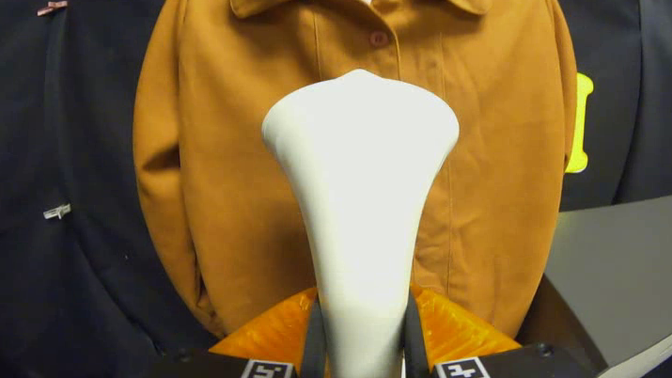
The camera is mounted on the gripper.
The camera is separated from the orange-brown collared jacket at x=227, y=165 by 24.2 cm.
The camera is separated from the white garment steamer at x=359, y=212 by 11.6 cm.
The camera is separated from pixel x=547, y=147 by 21.3 cm.
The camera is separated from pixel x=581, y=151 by 65.7 cm.
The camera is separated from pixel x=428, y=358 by 8.2 cm.
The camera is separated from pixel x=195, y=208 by 25.8 cm.
